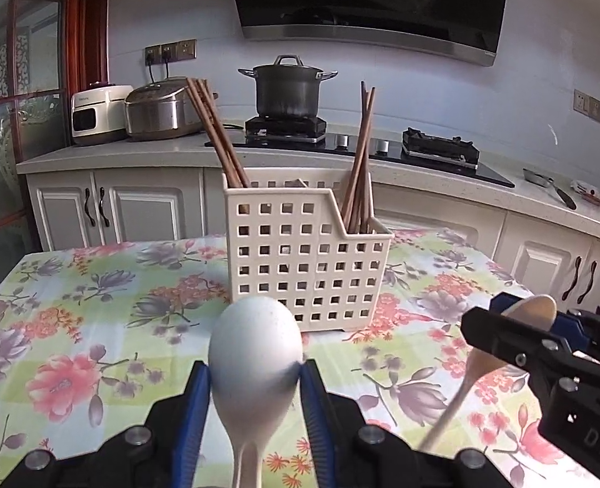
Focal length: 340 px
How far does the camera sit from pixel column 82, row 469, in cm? 5.7cm.
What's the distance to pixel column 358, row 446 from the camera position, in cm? 7.2cm.
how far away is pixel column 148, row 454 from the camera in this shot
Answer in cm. 6.4cm.
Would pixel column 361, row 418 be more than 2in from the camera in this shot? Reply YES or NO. YES.
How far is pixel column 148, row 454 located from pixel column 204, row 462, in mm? 165mm.
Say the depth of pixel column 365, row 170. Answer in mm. 343mm.
